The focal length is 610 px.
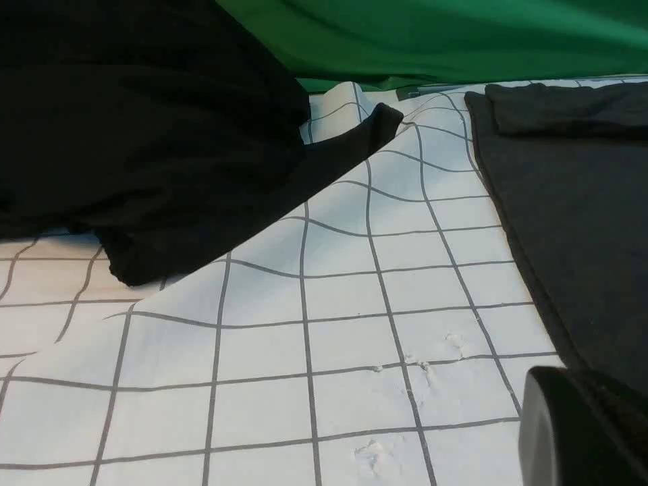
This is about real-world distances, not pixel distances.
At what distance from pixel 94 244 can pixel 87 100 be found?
87mm

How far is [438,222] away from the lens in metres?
0.415

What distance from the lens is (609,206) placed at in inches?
16.35

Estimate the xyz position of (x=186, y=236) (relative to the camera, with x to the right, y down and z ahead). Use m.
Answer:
(-0.078, -0.004, 0.349)

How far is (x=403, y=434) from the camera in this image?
272 mm

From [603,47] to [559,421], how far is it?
60.6 cm

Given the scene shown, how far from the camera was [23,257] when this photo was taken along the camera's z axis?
38.1 centimetres

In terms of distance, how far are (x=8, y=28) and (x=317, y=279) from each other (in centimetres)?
25.7

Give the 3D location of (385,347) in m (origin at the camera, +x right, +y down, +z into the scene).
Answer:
(0.032, 0.055, 0.318)

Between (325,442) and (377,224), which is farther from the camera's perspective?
(377,224)

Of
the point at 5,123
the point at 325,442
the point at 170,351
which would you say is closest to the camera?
the point at 325,442

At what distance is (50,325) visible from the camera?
0.335 meters

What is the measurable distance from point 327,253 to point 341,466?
0.153 meters

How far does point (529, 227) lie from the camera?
404 millimetres

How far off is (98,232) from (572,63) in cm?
48.8

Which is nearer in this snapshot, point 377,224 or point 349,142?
point 377,224

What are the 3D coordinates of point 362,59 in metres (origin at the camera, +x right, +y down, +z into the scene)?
(0.039, -0.184, 0.610)

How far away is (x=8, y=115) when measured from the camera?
1.195 ft

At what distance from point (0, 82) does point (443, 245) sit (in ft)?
0.944

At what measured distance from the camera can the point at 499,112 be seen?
0.518 metres

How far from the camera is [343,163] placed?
1.512ft

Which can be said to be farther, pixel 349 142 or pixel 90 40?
pixel 349 142

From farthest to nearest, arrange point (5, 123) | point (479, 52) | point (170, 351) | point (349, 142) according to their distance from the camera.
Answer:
point (479, 52) > point (349, 142) > point (5, 123) > point (170, 351)
